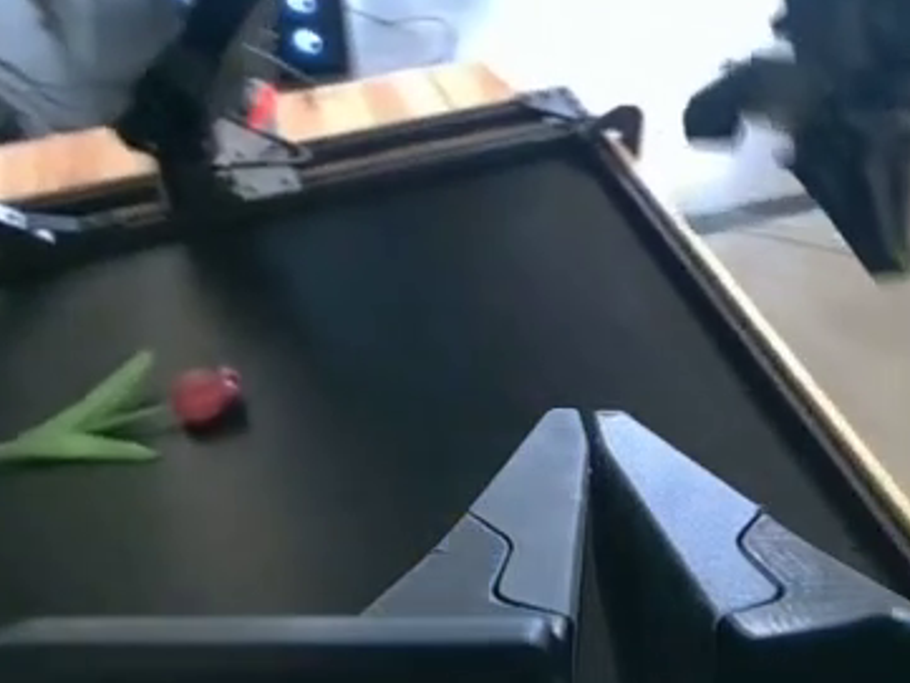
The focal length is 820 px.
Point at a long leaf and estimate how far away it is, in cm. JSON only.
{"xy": [117, 394], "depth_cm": 58.6}
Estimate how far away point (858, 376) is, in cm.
170.7
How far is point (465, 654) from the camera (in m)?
0.035
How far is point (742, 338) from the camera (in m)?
0.633
